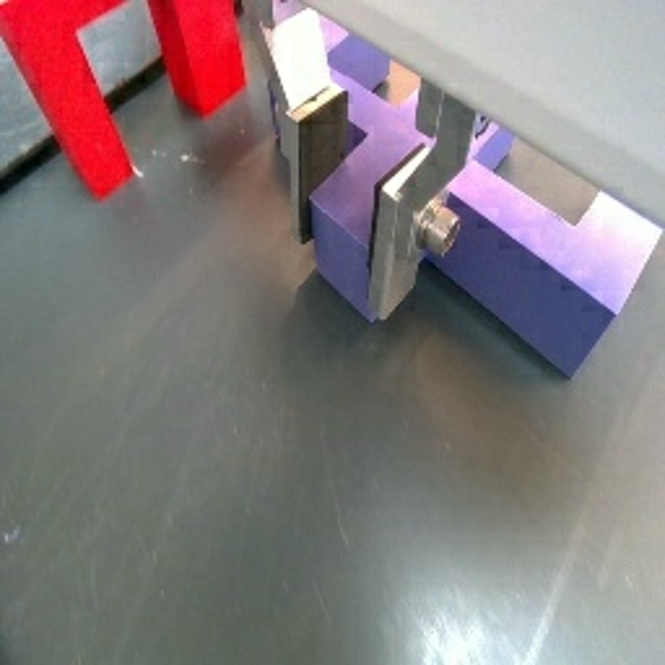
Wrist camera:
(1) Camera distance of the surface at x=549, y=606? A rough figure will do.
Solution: 0.11 metres or so.
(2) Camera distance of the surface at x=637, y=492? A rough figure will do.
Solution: 0.12 metres or so.
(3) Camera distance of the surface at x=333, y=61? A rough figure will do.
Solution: 0.20 metres or so.
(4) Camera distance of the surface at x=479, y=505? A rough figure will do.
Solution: 0.13 metres or so.
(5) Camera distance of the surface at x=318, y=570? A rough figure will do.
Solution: 0.12 metres or so.
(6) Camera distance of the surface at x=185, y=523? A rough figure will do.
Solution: 0.13 metres or so.
